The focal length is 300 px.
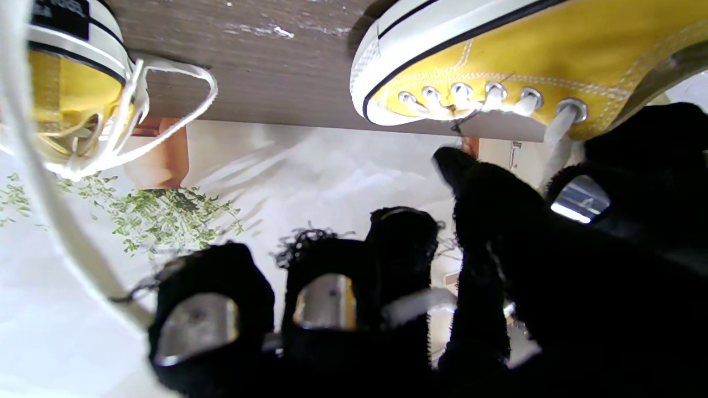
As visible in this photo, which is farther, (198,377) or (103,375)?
(103,375)

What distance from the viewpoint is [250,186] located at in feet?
1.743

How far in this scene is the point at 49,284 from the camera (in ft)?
1.300

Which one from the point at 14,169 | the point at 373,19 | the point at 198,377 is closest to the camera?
the point at 198,377

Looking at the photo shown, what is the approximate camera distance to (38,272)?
0.391 m

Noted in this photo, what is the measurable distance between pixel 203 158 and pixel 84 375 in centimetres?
34.7

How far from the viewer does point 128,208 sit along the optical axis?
0.439 m

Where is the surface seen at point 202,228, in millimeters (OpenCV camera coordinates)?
(-243, 39, 493)

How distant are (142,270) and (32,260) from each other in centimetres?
12.4

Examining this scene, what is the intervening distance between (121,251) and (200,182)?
0.484ft

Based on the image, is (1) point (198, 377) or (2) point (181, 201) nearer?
(1) point (198, 377)

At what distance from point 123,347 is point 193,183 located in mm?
260

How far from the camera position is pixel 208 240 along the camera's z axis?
1.634ft

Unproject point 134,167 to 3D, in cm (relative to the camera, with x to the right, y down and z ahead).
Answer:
(-31.8, -5.3, 44.1)

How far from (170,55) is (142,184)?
0.336m

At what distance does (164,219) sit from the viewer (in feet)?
1.519

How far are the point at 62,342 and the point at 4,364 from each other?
0.199 ft

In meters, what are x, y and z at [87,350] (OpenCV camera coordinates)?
(-0.369, 0.205, 0.415)

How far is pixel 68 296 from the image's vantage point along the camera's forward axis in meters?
0.406

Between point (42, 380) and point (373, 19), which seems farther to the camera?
point (42, 380)

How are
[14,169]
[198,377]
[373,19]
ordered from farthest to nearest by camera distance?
[14,169], [373,19], [198,377]

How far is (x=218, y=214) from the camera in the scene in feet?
1.657

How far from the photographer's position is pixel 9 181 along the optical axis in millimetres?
375
